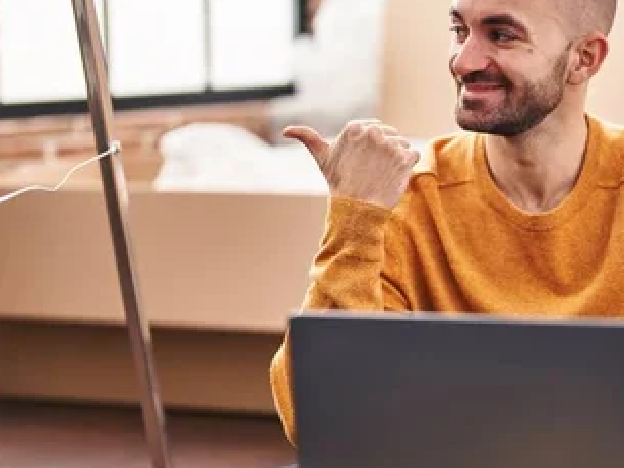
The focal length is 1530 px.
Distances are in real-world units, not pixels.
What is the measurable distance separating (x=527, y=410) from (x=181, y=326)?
208 centimetres

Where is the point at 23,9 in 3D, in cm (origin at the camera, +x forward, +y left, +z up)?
(389, 72, 56)

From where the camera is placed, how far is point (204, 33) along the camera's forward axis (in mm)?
4348

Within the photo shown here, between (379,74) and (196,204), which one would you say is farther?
(379,74)

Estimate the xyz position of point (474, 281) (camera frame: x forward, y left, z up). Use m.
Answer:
(1.65, -0.18, -0.05)

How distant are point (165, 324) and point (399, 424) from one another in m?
2.02

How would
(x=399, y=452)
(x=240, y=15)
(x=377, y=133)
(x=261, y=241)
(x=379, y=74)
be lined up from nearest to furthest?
(x=399, y=452) < (x=377, y=133) < (x=261, y=241) < (x=379, y=74) < (x=240, y=15)

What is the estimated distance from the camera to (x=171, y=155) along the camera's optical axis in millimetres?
3487

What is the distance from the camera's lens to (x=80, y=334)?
3274 millimetres

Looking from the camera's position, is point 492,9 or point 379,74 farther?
point 379,74

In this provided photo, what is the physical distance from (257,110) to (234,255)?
1363mm

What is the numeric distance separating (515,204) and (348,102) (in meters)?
2.35

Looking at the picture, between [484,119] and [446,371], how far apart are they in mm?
572

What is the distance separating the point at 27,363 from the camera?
332 cm

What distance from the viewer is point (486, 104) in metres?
1.60

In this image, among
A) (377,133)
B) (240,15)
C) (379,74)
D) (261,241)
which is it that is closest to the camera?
(377,133)

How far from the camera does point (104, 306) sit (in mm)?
3139

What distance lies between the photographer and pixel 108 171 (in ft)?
7.23

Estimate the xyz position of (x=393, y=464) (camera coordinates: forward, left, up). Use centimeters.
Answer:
(113, -6, -17)

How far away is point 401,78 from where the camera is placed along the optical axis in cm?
367

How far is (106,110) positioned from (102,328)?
45.9 inches

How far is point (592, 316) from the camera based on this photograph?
63.6 inches
